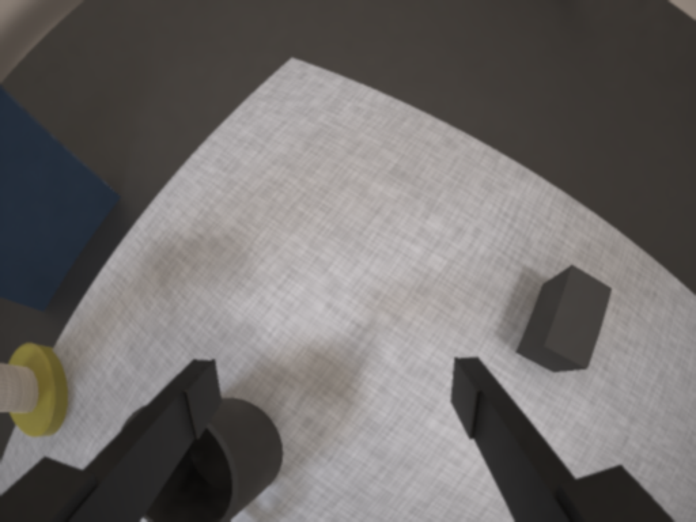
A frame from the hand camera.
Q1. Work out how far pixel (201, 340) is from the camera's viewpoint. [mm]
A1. 248 millimetres

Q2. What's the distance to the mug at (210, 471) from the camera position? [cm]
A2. 21.2 centimetres

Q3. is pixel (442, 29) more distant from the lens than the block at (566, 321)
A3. yes

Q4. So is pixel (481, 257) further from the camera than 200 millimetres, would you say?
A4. yes

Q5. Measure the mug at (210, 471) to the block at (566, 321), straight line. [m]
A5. 0.257 metres

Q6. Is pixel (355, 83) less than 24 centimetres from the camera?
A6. no

